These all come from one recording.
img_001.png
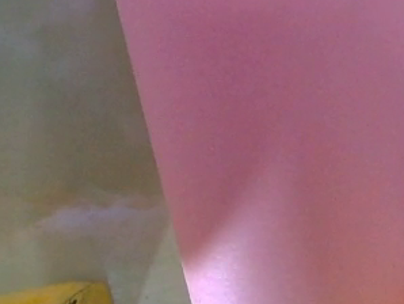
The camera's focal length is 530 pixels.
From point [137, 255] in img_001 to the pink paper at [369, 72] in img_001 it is 2.0 inches.
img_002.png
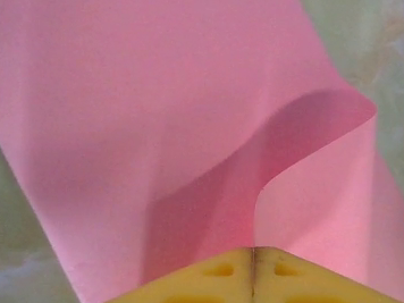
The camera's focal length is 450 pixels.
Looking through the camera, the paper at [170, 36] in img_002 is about 4.8 inches away.
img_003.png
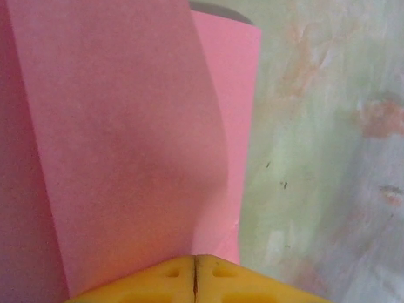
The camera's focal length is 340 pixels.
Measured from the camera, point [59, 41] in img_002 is 4.3 inches away.
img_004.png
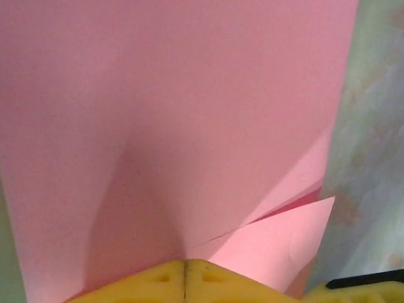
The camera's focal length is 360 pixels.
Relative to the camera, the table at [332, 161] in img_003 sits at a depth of 6.3 inches.
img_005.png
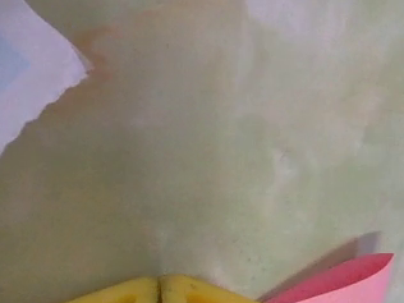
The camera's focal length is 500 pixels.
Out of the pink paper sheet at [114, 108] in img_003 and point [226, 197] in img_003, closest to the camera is the pink paper sheet at [114, 108] in img_003.
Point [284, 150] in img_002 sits 5.1 inches from the camera.
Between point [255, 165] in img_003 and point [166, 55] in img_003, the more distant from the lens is point [255, 165] in img_003.
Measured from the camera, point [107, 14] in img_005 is 2.8 inches away.
